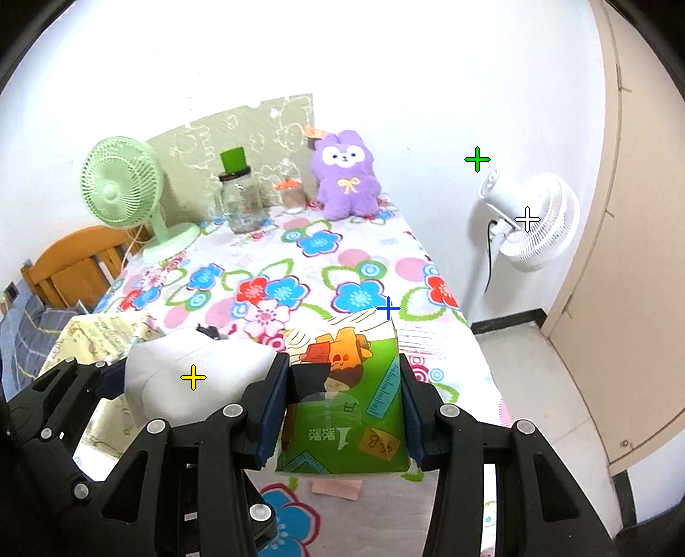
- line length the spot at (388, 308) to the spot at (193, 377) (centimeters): 26.4
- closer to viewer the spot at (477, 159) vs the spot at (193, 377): spot at (193, 377)
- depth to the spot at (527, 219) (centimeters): 51.9
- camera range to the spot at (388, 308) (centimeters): 33.6
